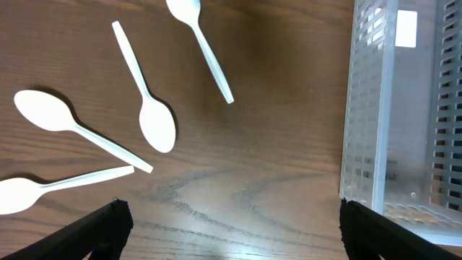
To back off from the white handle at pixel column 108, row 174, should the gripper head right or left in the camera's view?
right
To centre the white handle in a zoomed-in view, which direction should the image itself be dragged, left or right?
right
